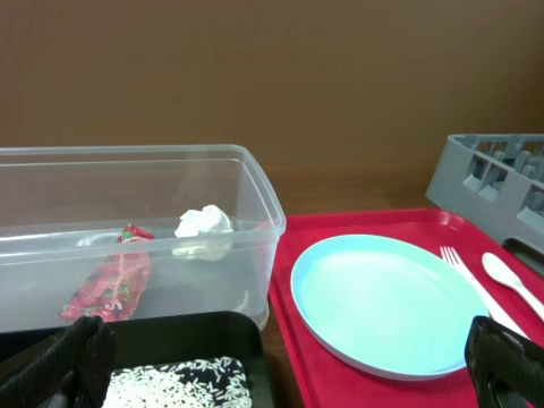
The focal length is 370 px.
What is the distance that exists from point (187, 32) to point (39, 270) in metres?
0.395

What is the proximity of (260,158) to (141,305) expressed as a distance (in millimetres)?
398

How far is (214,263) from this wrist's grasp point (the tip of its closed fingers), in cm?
18.1

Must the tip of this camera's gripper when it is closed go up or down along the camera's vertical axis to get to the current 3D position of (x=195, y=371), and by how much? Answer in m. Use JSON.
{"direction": "down", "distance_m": 0.091}

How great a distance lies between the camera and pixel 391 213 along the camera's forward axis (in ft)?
1.605

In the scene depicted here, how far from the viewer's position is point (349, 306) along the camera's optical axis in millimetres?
345

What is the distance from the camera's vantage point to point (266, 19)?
1.742ft

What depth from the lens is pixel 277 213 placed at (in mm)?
294

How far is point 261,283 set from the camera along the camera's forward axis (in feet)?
0.986

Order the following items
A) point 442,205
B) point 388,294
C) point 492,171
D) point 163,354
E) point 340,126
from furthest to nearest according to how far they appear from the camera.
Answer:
point 340,126 → point 442,205 → point 492,171 → point 388,294 → point 163,354

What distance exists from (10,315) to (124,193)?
0.184 meters

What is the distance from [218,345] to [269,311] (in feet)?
0.207

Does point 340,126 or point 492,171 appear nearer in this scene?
point 492,171

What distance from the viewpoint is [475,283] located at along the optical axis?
1.233 ft

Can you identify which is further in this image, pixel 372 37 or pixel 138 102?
pixel 372 37

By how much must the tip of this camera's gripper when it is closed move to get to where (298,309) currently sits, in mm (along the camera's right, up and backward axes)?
(19, -57, -219)

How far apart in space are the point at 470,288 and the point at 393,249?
0.089 meters

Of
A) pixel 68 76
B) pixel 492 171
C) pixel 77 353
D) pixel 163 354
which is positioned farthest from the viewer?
pixel 68 76

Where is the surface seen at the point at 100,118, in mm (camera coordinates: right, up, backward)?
(-246, 123, -541)

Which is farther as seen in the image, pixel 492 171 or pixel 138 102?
pixel 138 102

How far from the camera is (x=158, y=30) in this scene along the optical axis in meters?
0.506

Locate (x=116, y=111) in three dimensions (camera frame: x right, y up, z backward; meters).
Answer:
(-0.224, 0.133, -0.542)

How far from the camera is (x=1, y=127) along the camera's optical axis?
51.6cm

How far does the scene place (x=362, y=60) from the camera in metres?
0.594

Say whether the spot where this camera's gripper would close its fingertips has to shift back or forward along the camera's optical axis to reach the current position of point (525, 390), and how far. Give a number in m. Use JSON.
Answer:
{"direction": "back", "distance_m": 0.026}

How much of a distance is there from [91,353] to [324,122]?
0.585m

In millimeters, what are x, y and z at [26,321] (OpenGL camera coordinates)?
(-166, -79, -255)
